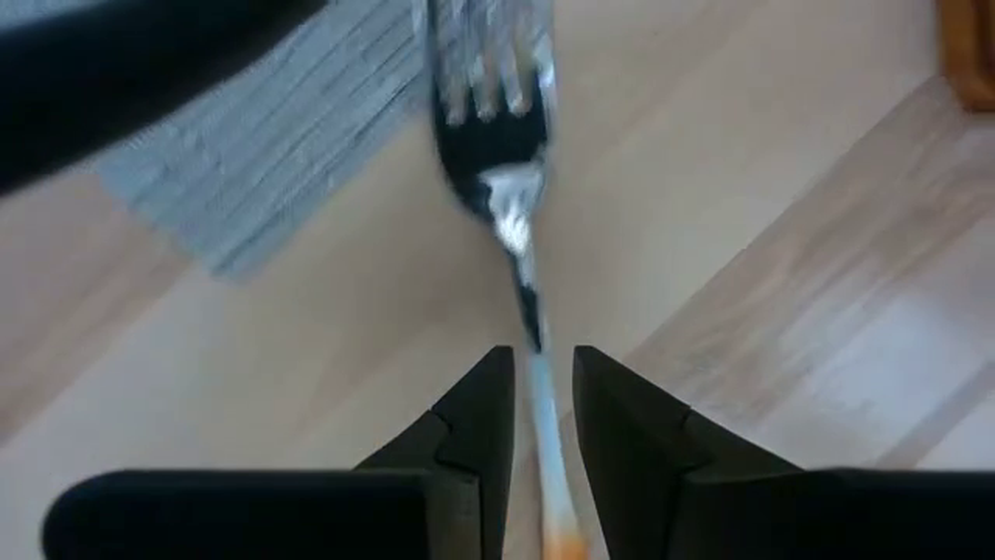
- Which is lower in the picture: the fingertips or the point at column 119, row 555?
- The point at column 119, row 555.
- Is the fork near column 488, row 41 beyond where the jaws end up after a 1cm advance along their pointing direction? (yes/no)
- Yes.
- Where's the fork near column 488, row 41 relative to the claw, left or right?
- Left.
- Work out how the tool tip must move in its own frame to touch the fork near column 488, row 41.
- Left: 1.3cm, then up: 6.7cm, then forward: 2.1cm.
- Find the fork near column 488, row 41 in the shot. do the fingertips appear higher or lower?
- Lower.
